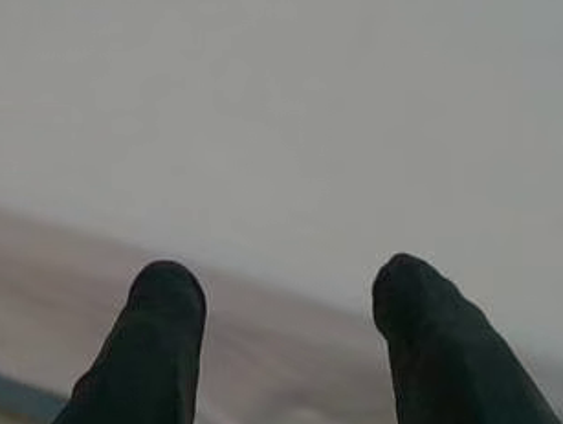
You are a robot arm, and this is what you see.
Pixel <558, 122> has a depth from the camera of 565 mm.
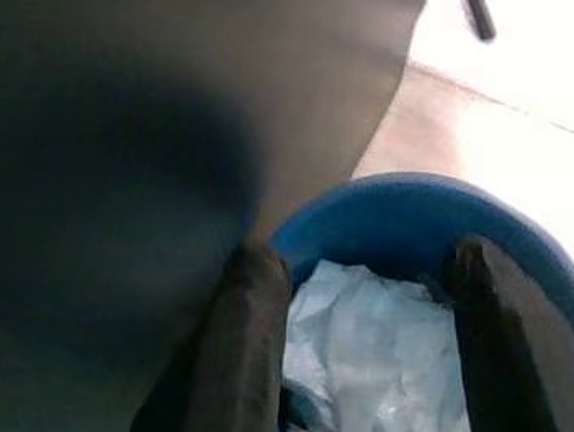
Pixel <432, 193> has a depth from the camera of 549 mm.
